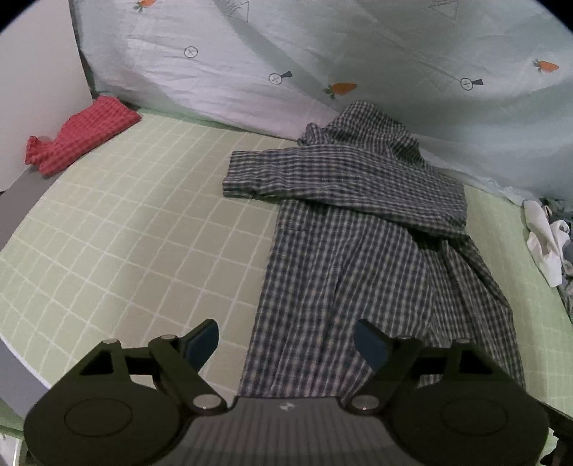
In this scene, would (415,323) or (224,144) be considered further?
(224,144)

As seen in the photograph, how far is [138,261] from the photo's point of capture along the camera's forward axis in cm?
29.9

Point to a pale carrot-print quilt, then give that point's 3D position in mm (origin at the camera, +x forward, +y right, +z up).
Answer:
[323,53], at (398, 77, 398)

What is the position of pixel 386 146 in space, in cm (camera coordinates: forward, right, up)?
(43.7, 19.2, 21.1)

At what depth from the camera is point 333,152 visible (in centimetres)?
38.9

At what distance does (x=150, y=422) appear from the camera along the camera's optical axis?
0.159 feet

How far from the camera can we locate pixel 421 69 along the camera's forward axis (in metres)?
0.362

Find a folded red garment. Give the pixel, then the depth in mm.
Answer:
(78,136), 401 mm

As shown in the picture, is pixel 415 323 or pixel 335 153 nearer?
pixel 415 323

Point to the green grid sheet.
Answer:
(142, 223)

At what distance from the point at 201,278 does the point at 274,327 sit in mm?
103

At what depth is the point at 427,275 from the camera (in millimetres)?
289

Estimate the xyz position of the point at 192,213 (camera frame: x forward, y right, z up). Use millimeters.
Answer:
(349, -124, 64)

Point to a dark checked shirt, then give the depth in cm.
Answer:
(358, 243), 30.5 cm

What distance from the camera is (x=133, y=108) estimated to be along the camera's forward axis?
517 millimetres

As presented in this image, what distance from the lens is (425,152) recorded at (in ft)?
1.623

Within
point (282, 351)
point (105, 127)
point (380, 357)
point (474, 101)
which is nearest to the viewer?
point (380, 357)

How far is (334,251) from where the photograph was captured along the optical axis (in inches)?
12.15

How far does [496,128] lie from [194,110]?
2.114ft

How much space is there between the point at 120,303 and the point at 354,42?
0.564 metres

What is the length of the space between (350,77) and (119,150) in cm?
47.9
